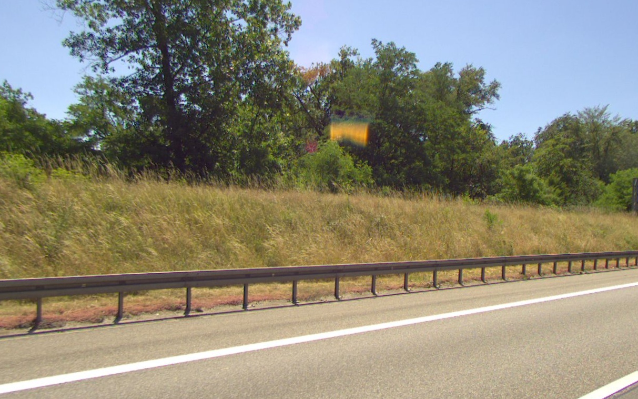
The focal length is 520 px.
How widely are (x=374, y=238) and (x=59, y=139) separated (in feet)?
46.8

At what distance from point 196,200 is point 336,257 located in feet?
14.6

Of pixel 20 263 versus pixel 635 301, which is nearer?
pixel 20 263

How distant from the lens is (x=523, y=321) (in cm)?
885

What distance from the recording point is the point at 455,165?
2287 inches

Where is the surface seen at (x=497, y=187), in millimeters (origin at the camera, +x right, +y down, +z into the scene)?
(17763, -1084, 52524)

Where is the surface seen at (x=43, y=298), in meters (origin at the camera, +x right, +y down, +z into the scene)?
(-5.10, 1.77, 9.49)

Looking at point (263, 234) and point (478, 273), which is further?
point (478, 273)

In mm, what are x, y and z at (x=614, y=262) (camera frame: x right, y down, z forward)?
(13967, 2910, 24864)

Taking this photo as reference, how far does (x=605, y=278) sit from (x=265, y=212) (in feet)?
38.3

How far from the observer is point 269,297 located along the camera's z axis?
1152 cm

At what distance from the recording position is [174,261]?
1220cm

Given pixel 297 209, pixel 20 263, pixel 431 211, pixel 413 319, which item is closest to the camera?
pixel 413 319

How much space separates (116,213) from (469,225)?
592 inches

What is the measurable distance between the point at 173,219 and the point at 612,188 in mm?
68836

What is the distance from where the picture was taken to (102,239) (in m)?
11.0

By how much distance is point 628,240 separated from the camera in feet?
101

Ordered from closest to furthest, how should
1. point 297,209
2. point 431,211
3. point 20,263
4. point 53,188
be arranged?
point 20,263 < point 53,188 < point 297,209 < point 431,211

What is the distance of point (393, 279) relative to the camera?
1532 cm

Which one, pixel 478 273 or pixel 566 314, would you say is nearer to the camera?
pixel 566 314

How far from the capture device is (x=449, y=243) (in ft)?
64.0

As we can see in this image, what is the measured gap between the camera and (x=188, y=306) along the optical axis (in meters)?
10.0

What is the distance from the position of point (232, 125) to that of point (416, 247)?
1593 cm
